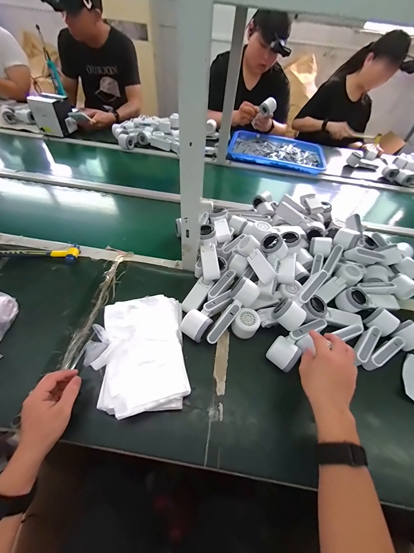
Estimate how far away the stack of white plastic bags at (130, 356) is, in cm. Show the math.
Endpoints: (137, 298), (136, 414)
Actual size ≈ 23.6 cm
Size in the image = √((137 − 136)² + (414 − 298)²) = 116 px
Focal length ≈ 220 px
Depth = focal length × actual size ÷ size in the image = 220 × 23.6 ÷ 116 = 44.8 cm
